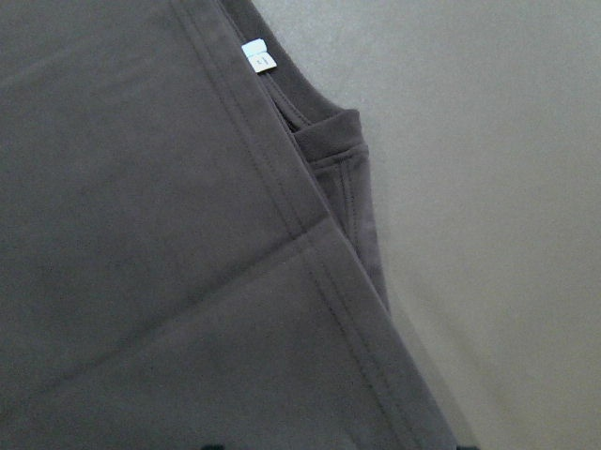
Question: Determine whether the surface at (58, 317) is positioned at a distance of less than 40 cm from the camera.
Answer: yes

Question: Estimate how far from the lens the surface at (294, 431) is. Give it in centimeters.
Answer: 17.6 cm

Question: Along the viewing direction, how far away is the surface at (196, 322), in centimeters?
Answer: 18.9 cm

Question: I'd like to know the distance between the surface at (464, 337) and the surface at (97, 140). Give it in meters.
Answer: 0.195 m

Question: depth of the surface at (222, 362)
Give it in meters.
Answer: 0.184 m

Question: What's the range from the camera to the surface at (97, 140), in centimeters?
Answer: 21.5 cm

